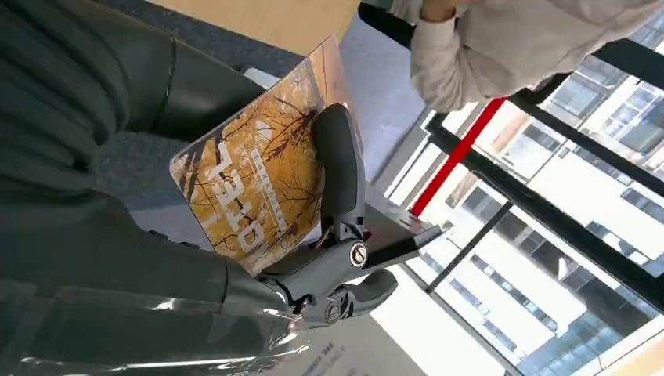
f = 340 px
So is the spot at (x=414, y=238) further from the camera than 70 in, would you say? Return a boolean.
false

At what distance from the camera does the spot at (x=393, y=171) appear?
about 389.9 cm

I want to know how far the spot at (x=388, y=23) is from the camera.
about 94.1 cm

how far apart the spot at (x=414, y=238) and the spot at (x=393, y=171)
about 283.0 cm

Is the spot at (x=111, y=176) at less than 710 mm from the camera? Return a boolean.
false

